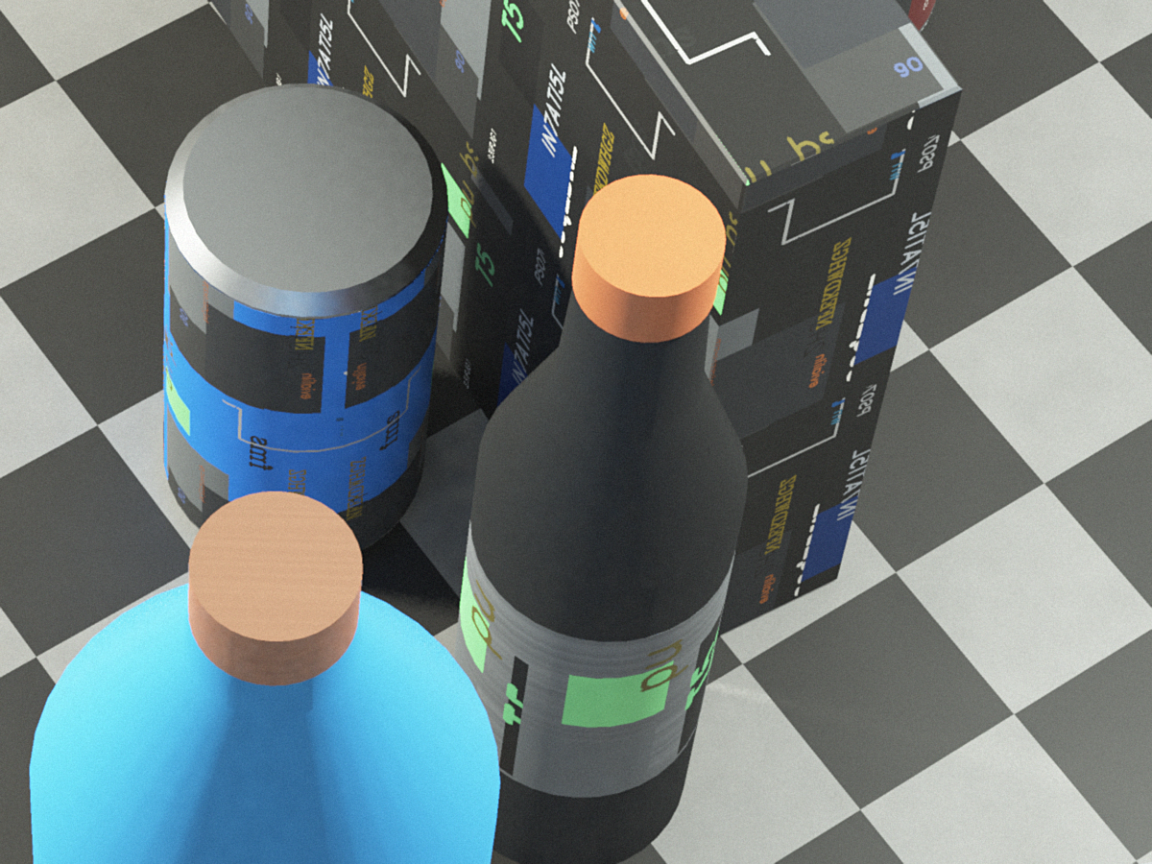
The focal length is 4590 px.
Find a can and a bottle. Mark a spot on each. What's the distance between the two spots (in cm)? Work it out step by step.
Can: pixel (301, 304), depth ≈ 105.1 cm
Bottle: pixel (606, 539), depth ≈ 98.8 cm
Offset in the image plane ≈ 8.7 cm
Depth offset = 105.1 − 98.8 = 6.3 cm
Total distance = √(offset in the image plane² + depth offset²) = √(8.7² + 6.3²) = 10.7 cm
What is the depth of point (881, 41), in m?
0.988
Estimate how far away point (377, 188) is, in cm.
106.7
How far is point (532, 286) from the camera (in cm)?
110.9
